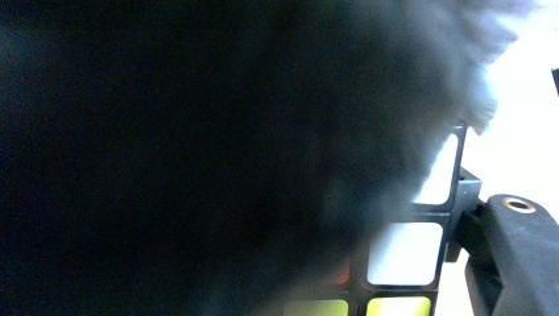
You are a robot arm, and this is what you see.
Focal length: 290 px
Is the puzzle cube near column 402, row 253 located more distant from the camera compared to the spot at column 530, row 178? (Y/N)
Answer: N
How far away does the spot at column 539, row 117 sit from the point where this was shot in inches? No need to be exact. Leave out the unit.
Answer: 6
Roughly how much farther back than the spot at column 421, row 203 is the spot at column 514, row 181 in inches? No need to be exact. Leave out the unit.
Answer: 3
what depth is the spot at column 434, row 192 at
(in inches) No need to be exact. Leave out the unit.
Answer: 3
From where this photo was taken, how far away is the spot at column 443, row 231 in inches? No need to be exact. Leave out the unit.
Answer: 3
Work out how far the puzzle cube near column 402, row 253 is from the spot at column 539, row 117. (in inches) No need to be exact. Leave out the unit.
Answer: 6
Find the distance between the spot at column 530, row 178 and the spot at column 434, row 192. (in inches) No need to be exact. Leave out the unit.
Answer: 4
